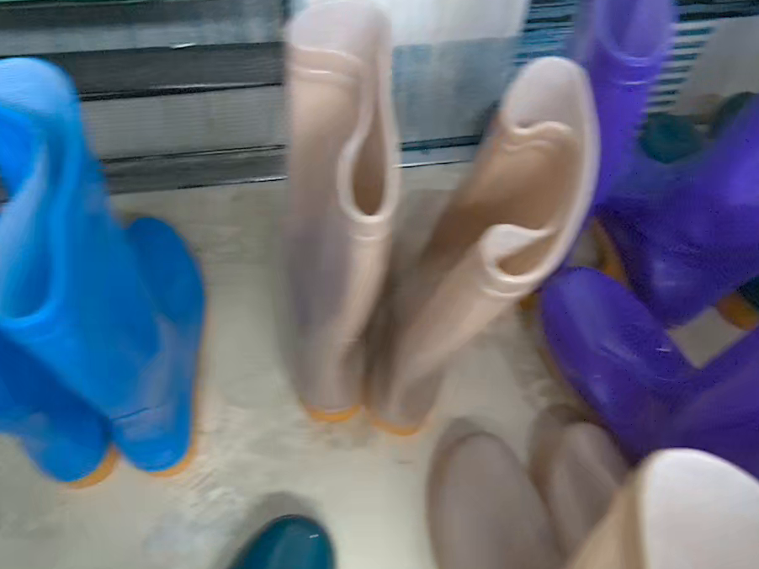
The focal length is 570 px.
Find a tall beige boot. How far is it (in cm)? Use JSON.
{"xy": [337, 39], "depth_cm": 30.7}
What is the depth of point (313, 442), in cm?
48.9
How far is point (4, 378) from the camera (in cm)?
31.2
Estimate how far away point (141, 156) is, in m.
0.587
